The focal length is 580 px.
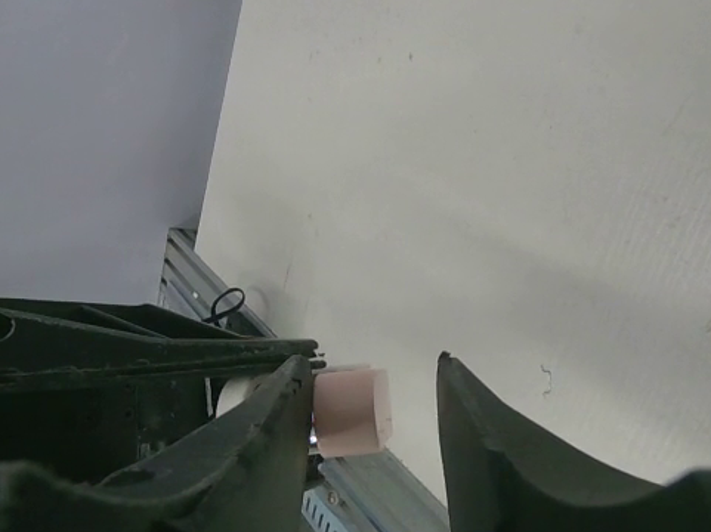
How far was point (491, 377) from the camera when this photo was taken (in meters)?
0.35

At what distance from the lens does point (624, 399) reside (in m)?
0.29

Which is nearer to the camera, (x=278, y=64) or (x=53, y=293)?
(x=278, y=64)

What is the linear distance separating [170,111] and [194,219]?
147mm

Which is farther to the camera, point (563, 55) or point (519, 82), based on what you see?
point (519, 82)

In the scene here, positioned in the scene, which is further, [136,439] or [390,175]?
[390,175]

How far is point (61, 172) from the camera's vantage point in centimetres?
67.6

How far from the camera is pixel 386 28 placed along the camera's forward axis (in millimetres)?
442

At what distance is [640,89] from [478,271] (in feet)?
0.45

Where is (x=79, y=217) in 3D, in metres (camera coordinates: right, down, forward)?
(-0.332, -0.057, 0.707)

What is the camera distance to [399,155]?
42.6 centimetres

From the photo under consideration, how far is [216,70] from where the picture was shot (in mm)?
728

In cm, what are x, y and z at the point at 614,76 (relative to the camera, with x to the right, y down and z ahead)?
(13.5, -9.9, 29.8)

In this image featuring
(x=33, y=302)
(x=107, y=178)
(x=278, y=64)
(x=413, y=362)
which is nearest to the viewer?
(x=33, y=302)

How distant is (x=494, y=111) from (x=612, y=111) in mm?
79

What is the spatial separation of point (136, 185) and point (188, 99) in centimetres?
12.4

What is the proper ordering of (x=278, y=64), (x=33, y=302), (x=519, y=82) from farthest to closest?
(x=278, y=64), (x=519, y=82), (x=33, y=302)

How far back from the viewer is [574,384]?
0.31 metres

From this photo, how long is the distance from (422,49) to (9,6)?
0.43 m

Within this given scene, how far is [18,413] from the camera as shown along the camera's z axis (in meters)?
0.17

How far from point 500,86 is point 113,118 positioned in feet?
1.63

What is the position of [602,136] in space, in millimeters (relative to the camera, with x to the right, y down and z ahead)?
(131, -69, 303)

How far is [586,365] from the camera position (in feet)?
1.00
